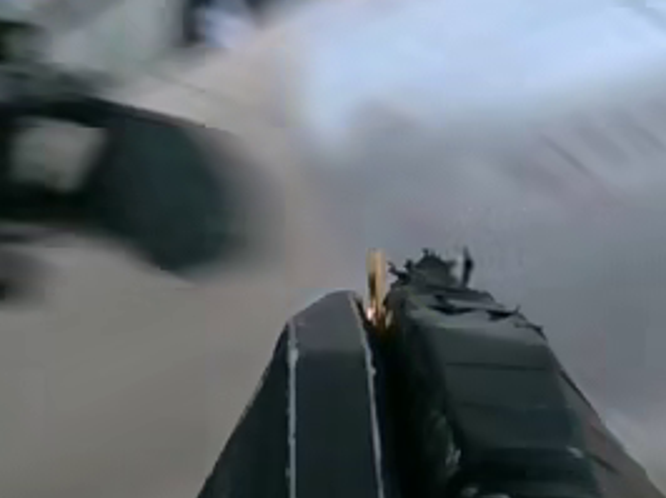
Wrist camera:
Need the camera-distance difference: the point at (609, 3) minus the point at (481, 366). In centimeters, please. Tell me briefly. by 20.5 cm
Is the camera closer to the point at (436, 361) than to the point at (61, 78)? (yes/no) yes
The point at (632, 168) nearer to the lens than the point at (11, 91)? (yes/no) no
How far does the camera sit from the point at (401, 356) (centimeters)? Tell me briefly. About 7.9 cm.
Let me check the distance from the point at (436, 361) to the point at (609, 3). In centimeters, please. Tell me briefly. Roughly 22.9 cm.
